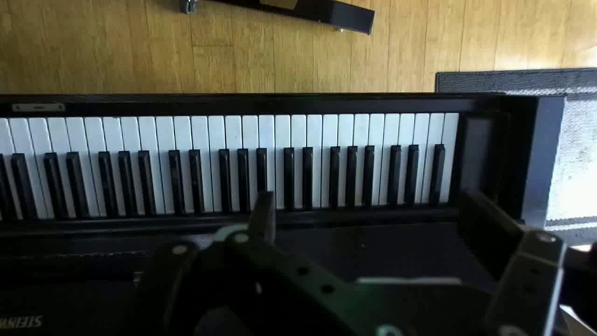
Question: What depth would a depth sensor at the camera report for pixel 306,238?
Answer: 19.5 inches.

Question: What depth would a depth sensor at the camera report for pixel 245,68?
Answer: 46.3 inches.

Question: What depth would a depth sensor at the camera report for pixel 353,193?
Answer: 20.9 inches.

Question: What depth would a depth sensor at the camera report for pixel 318,274?
Answer: 3.6 inches.

Question: What depth would a depth sensor at the camera report for pixel 526,53?
Answer: 50.4 inches.

Question: What depth would a depth sensor at the camera report for pixel 319,207?
Answer: 21.1 inches.

